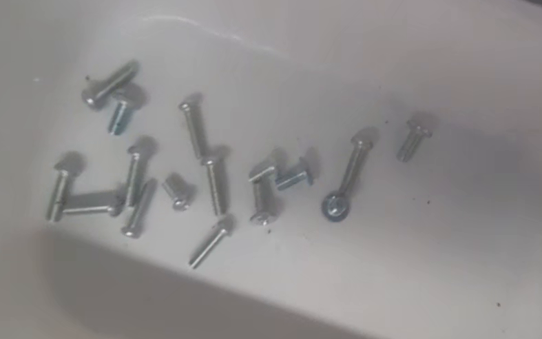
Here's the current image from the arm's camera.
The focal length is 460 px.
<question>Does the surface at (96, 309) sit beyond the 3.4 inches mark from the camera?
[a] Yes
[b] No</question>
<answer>a</answer>
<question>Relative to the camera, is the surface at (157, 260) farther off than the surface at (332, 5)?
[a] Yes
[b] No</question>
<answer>a</answer>
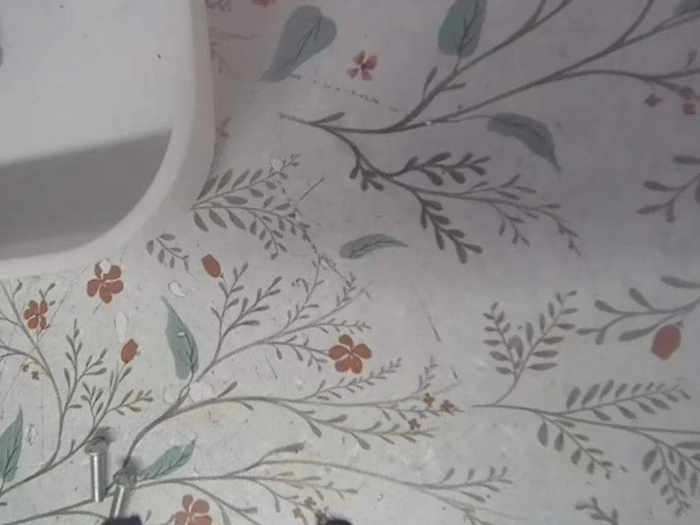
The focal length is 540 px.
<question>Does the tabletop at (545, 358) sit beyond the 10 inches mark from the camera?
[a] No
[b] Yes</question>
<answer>a</answer>
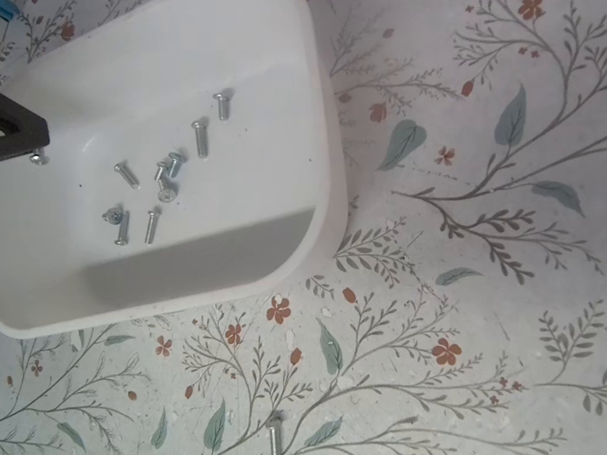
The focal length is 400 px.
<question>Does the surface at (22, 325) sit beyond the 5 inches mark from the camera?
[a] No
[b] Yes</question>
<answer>b</answer>
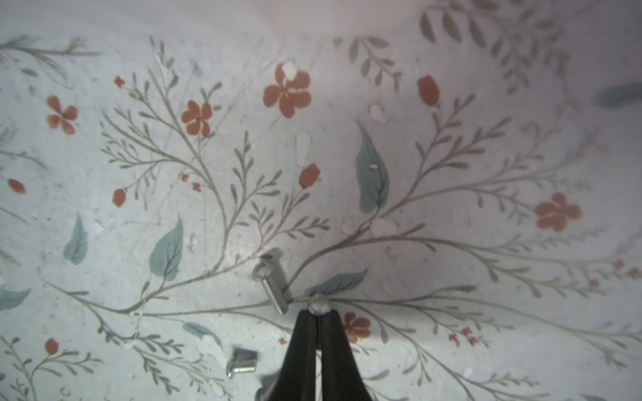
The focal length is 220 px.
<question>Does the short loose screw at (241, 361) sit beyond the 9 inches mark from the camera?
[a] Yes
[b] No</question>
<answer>b</answer>
